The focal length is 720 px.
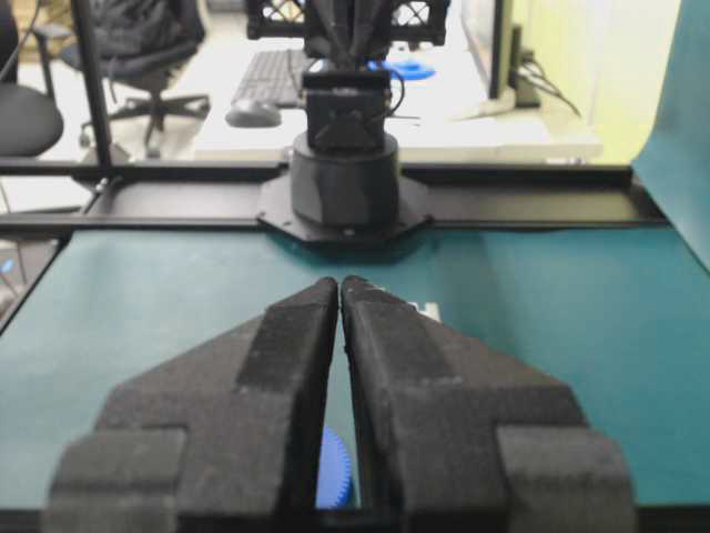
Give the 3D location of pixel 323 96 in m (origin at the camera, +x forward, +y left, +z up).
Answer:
(0.640, 0.024, 0.160)

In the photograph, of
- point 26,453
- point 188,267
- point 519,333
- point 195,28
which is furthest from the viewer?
point 195,28

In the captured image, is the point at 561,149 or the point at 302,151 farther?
the point at 561,149

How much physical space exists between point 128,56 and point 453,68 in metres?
1.907

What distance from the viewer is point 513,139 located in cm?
106.9

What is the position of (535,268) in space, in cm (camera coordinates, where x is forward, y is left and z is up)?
(72.6, -18.6, 0.9)

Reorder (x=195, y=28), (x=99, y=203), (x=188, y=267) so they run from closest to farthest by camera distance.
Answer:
(x=188, y=267) → (x=99, y=203) → (x=195, y=28)

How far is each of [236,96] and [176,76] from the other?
2635 millimetres

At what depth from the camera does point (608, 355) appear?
0.606m

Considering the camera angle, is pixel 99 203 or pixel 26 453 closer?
pixel 26 453

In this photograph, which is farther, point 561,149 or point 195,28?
point 195,28

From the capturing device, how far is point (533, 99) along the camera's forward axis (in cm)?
121.2

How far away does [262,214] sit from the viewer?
786mm

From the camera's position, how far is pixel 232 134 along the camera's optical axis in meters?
1.085

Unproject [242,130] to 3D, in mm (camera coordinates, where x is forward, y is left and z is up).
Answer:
(1105, 166, 224)

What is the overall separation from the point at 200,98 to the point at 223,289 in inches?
111.81

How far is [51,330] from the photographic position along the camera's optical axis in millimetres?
642

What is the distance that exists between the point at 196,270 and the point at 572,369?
37.1 cm

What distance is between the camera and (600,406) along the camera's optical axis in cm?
55.6

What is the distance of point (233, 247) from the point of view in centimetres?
76.4

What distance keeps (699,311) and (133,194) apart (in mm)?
633

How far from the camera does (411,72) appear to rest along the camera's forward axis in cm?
133.2

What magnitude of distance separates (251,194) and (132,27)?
2.270 metres
